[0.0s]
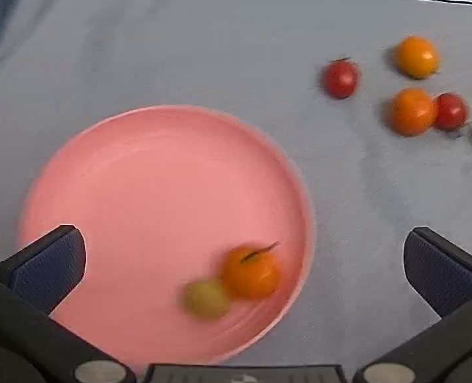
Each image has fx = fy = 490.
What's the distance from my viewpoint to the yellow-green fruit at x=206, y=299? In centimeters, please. 31.0 centimetres
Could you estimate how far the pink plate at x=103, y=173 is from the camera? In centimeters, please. 36.5 centimetres
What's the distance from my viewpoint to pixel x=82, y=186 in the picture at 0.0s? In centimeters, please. 35.7 centimetres
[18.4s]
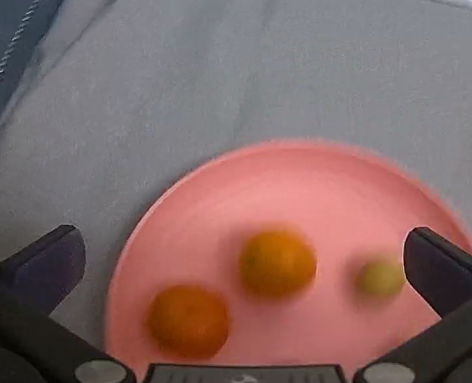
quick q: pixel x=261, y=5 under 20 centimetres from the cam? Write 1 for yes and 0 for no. 0
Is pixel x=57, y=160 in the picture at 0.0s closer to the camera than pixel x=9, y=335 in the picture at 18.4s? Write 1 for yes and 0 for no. 0
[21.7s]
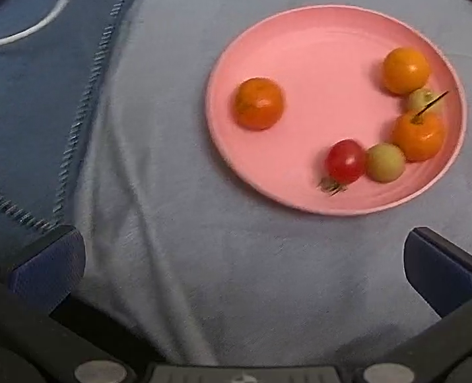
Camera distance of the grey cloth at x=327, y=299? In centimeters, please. 31.9 centimetres
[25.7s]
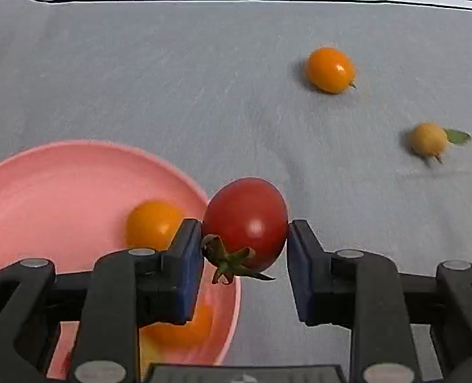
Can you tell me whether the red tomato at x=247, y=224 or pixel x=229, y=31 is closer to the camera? The red tomato at x=247, y=224
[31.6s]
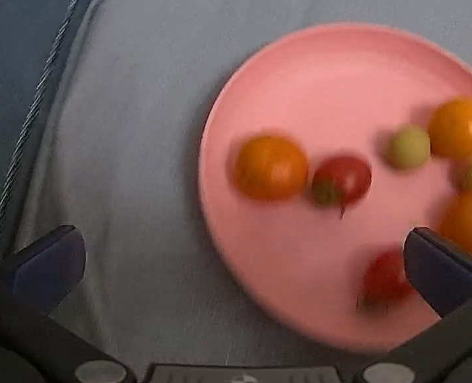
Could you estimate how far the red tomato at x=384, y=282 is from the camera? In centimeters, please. 23.8 centimetres
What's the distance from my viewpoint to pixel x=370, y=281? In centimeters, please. 24.2 centimetres
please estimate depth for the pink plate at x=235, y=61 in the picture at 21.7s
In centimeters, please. 39.0 centimetres
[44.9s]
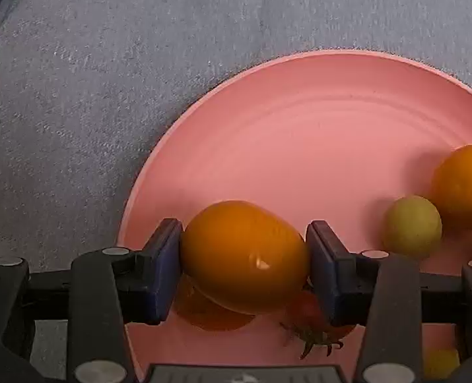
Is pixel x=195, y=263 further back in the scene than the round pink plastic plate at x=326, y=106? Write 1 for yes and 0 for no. 0
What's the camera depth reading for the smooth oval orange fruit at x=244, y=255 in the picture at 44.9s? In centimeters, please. 13.1 centimetres
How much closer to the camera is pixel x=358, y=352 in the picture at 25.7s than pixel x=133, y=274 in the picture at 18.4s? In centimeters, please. 16.8 centimetres
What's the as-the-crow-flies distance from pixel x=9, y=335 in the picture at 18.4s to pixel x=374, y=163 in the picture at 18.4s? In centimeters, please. 23.4 centimetres
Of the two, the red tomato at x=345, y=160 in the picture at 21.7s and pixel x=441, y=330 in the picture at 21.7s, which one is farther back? The red tomato at x=345, y=160 in the picture at 21.7s
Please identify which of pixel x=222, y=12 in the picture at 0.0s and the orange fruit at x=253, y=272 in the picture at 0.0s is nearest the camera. The orange fruit at x=253, y=272 in the picture at 0.0s
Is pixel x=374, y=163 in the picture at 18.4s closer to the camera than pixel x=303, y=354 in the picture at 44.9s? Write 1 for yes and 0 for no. 0
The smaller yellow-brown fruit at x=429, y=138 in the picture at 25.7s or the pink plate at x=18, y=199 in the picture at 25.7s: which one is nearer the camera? The pink plate
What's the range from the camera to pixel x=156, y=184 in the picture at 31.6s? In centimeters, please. 27.3 centimetres
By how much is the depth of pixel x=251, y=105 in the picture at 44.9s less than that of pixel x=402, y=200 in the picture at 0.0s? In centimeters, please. 15.1 centimetres
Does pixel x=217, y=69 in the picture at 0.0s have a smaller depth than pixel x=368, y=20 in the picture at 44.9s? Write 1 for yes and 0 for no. 0
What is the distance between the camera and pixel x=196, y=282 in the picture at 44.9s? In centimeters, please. 13.7 centimetres
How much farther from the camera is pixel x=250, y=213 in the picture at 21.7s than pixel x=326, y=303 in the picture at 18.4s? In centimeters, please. 9.6 centimetres
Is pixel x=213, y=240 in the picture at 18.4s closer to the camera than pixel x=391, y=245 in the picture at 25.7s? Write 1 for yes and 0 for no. 1
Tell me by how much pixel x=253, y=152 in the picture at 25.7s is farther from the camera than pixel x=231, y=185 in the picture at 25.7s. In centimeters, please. 21.1 centimetres
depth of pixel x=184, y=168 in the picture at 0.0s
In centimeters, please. 36.9 centimetres
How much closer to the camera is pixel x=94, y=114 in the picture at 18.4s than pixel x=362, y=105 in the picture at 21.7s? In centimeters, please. 8.4 centimetres
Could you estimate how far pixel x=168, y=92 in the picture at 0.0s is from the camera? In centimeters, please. 41.8 centimetres
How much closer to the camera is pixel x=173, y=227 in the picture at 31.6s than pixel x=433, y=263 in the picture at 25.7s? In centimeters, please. 6.1 centimetres
